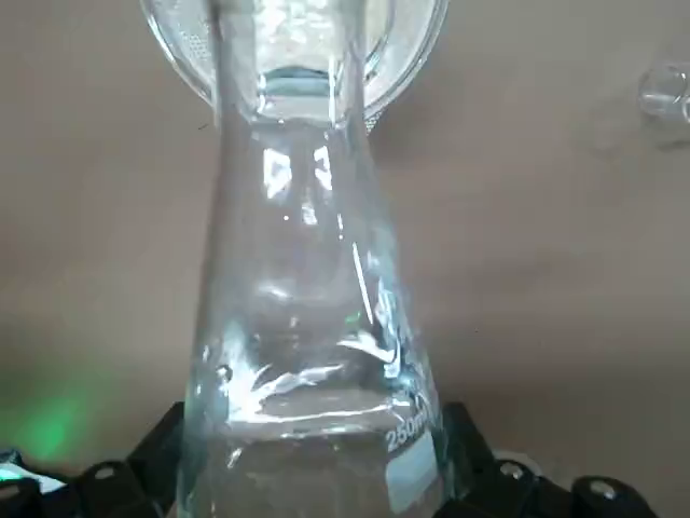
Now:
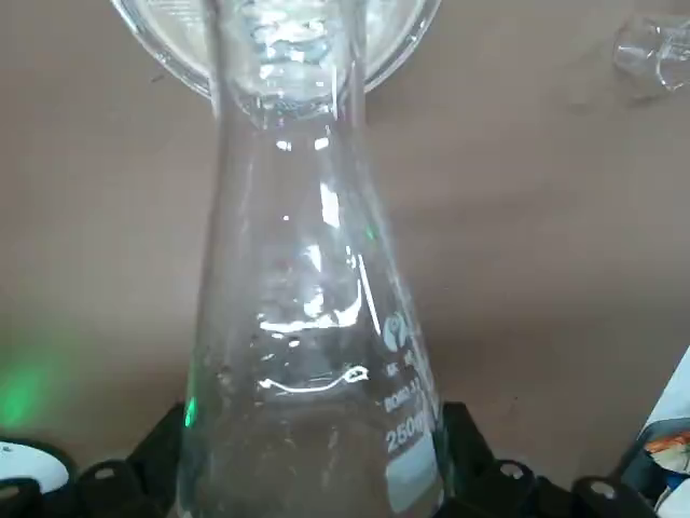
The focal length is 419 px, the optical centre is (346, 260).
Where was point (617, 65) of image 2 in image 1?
[644, 111]
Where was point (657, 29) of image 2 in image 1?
[682, 75]
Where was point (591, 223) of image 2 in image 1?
[628, 269]
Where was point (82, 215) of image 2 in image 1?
[126, 251]
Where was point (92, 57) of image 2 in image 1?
[146, 110]
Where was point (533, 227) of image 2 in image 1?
[565, 272]
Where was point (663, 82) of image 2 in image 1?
out of view
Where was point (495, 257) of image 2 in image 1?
[527, 302]
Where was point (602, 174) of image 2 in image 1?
[636, 218]
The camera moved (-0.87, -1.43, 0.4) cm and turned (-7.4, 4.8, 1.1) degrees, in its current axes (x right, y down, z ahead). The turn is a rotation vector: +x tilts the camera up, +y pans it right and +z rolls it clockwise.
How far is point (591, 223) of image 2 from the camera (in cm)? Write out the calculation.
Same point in image 1: (628, 269)
Lens distortion: small
With the camera's turn undone = (628, 269) rotated by (7.4, -4.8, -1.1) degrees = (581, 211)
Shift in y = 211 - 223 = -12 px
Pixels from centre = 211 - 260 = -49 px
Depth = (focal length * move down - pixels from centre * move ahead) / shift = (419 * (-1.43) - (-49) * 0.4) / (-12) = (-599.17 - (-19.6)) / (-12) = -579.57 / (-12) = 48.3 cm
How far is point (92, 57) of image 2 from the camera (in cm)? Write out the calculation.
Same point in image 1: (146, 110)
Lens distortion: small
With the camera's turn undone = (146, 110) rotated by (7.4, -4.8, -1.1) degrees = (84, 41)
Shift in y = 41 - 57 = -16 px
Pixels from centre = 41 - 260 = -219 px
Depth = (focal length * move down - pixels from centre * move ahead) / shift = (419 * (-1.43) - (-219) * 0.4) / (-16) = (-599.17 - (-87.6)) / (-16) = -511.57 / (-16) = 32.0 cm
